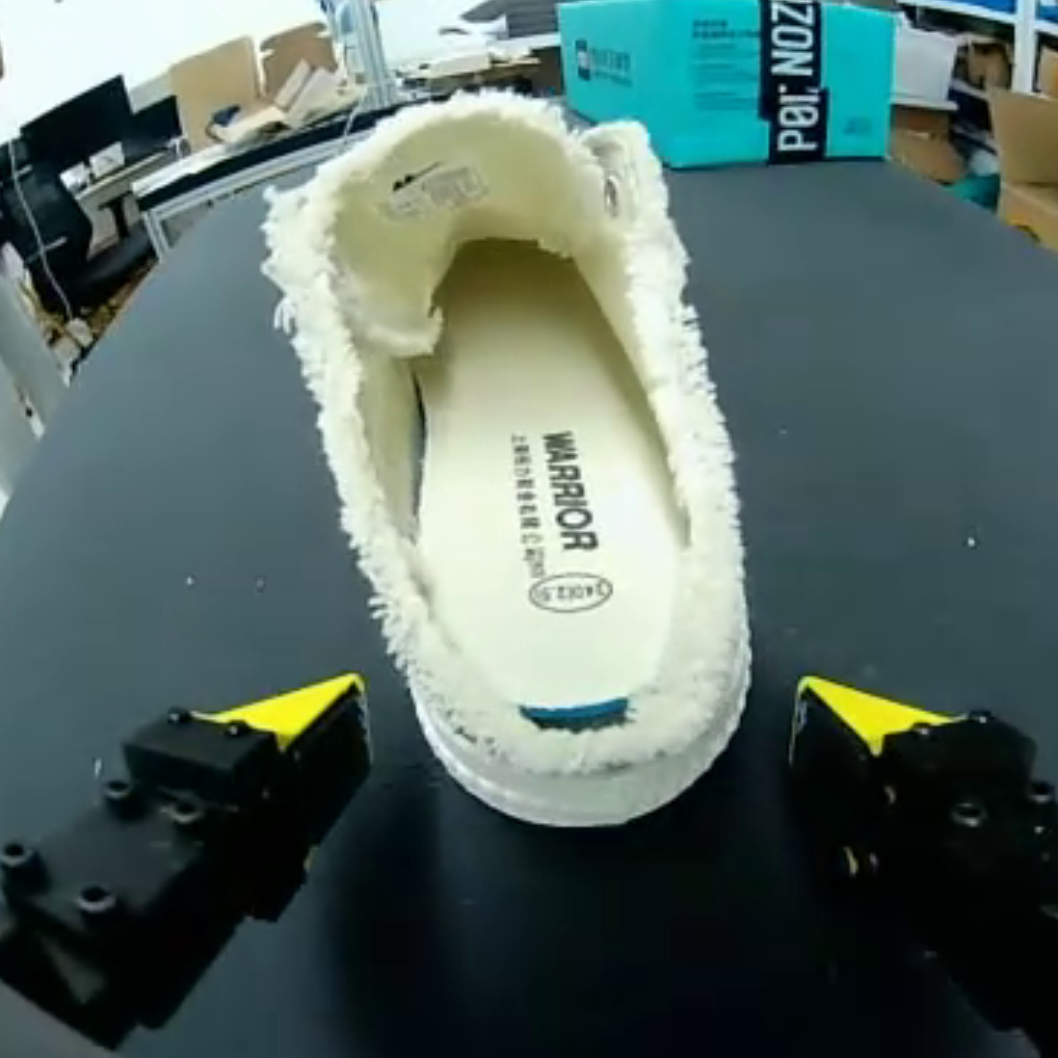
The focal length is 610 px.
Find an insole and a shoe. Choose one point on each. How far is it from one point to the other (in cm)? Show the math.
Insole: at (547, 518), depth ≈ 14.3 cm
Shoe: at (599, 437), depth ≈ 15.9 cm
Offset across the image ≈ 2.3 cm
Depth offset = 15.9 − 14.3 = 1.6 cm
Total distance = √(offset across the image² + depth offset²) = √(2.3² + 1.6²) = 2.8 cm
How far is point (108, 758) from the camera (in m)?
0.12
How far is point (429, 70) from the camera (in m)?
1.27
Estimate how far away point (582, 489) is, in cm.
14.9
